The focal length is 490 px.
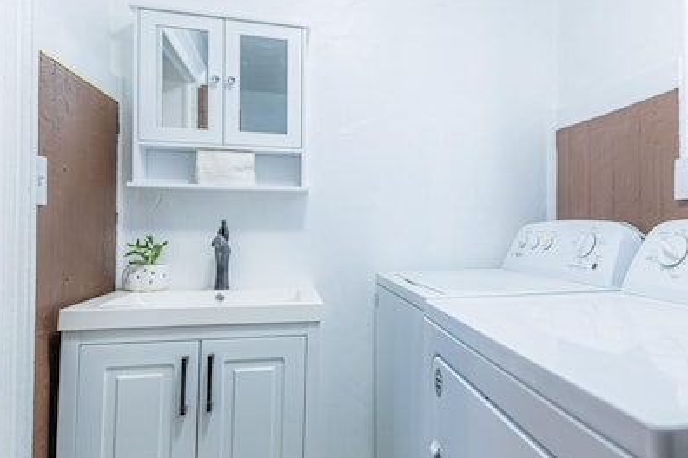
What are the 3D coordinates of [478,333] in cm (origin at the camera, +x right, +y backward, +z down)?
(23, -81, 18)

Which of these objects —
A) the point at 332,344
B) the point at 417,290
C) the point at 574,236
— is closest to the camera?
the point at 417,290

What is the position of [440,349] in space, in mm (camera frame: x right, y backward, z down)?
(213, -1047, 264)

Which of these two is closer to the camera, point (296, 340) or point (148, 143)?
point (296, 340)

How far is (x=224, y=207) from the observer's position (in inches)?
78.5

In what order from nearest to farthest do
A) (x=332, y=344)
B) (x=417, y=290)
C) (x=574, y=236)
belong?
1. (x=417, y=290)
2. (x=574, y=236)
3. (x=332, y=344)

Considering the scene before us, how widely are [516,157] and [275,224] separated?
1.10 m

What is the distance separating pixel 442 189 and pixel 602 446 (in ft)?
5.57

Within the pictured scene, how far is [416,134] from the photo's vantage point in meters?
2.11

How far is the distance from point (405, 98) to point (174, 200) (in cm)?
100

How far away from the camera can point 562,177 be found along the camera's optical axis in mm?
2077

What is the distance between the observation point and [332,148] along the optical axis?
205cm

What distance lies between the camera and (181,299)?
5.63 ft

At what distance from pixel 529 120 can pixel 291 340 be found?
57.3 inches

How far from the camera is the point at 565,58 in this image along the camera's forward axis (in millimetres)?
2110

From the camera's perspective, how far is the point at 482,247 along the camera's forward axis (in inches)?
83.2

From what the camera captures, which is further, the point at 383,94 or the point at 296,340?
the point at 383,94

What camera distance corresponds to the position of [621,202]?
1663 millimetres

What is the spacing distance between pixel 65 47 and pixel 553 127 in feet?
6.00

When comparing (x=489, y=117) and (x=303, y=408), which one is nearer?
(x=303, y=408)

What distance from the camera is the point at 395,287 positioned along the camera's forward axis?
1561mm

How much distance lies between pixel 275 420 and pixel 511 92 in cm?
167

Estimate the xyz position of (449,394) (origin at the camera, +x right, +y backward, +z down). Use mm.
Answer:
(216, -969, 338)
